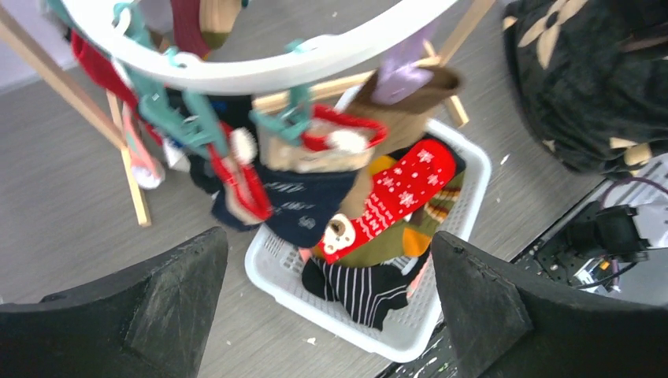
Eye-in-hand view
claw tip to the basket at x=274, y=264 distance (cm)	38.0
